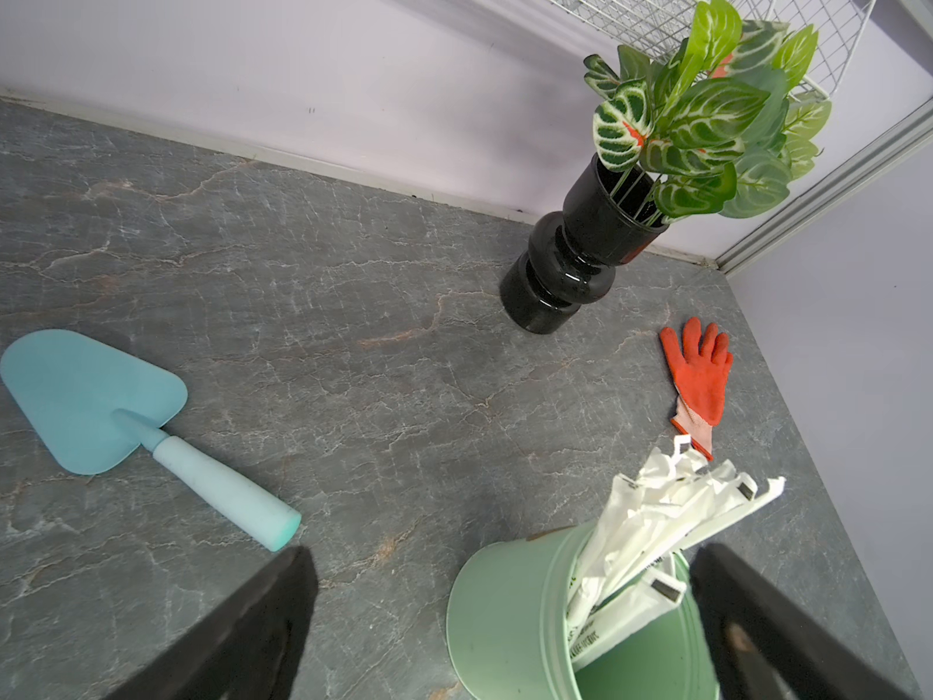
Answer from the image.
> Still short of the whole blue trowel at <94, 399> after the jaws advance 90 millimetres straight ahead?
yes
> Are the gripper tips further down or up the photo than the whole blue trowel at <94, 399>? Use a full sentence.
In the photo, the gripper tips appear further down.
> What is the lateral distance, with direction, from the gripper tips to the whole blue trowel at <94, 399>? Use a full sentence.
The horizontal offset in the image from the tool tip to the whole blue trowel at <94, 399> is 265 millimetres left.
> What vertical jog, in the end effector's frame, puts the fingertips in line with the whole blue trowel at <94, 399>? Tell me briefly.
The gripper should go 59 millimetres down.
